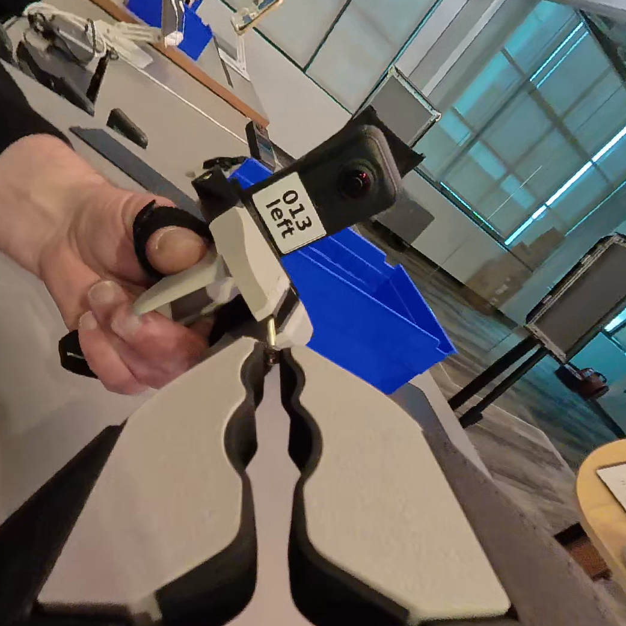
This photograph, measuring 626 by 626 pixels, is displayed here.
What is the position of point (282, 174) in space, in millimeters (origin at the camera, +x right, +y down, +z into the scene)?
(-20, -74, 283)

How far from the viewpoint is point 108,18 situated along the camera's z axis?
1.593 m

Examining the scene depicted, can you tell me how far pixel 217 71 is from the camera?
6.613ft

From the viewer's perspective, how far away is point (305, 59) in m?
5.065

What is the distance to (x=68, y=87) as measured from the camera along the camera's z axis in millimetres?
689

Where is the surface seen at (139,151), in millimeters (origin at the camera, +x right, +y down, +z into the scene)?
(-249, -219, 691)

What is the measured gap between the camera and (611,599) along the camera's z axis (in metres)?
2.633

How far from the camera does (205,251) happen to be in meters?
0.197

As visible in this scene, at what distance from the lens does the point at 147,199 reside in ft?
0.759

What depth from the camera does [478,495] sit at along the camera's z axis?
0.264 feet

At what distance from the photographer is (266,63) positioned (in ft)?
15.858
